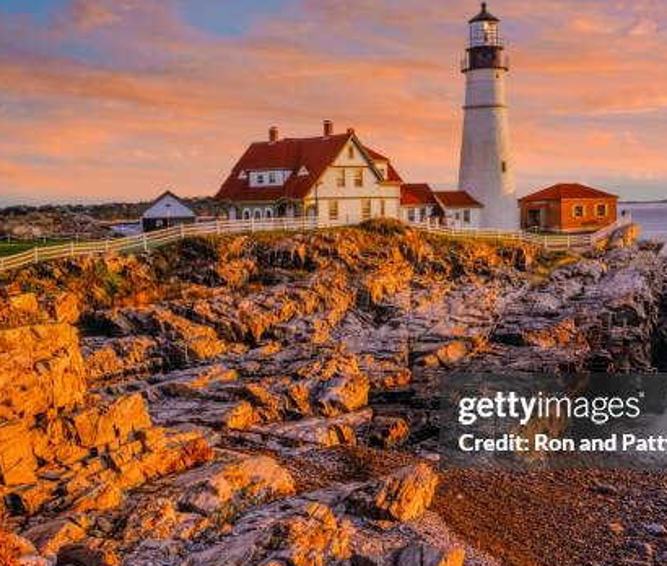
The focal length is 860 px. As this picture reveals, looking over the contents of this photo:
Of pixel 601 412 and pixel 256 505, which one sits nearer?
pixel 256 505

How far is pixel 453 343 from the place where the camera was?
33052mm

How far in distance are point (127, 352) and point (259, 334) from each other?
6.41m

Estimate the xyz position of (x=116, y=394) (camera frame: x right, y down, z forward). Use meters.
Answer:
(-6.24, 3.20, 24.71)

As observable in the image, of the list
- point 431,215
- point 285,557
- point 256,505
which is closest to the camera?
point 285,557

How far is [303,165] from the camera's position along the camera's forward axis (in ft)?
171

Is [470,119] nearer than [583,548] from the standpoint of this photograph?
No

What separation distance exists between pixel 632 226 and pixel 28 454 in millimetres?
54418

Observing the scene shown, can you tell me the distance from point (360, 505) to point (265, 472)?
89.0 inches

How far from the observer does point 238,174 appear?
54.6m

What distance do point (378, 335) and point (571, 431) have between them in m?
9.60

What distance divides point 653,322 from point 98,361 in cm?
2835

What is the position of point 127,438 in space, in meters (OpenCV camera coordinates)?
(-4.50, 3.40, 18.82)

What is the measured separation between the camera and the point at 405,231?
49449 mm

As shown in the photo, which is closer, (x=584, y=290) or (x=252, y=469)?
(x=252, y=469)

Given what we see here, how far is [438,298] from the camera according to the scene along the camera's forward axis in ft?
137

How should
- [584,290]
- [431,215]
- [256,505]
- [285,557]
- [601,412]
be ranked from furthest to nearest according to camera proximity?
[431,215] → [584,290] → [601,412] → [256,505] → [285,557]

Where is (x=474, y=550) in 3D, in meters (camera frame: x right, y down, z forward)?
(2.68, 5.08, 16.22)

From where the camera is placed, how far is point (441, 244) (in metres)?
50.2

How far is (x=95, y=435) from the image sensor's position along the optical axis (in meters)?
18.5

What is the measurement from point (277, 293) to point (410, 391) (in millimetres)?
11747

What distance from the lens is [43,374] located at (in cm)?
1832

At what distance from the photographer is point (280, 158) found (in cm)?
5354
